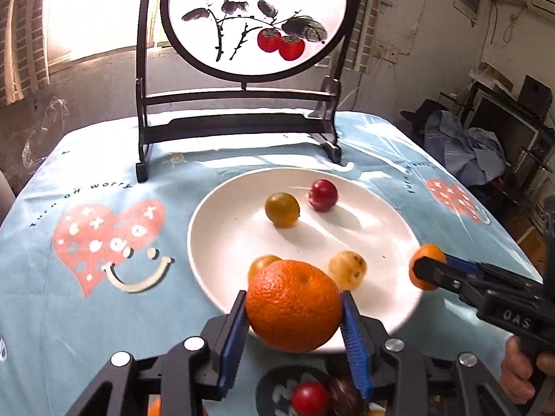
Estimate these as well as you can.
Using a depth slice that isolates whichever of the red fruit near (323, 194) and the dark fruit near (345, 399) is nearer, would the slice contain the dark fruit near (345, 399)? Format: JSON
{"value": "yes"}
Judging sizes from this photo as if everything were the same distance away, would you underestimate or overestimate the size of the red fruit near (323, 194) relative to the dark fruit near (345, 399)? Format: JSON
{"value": "underestimate"}
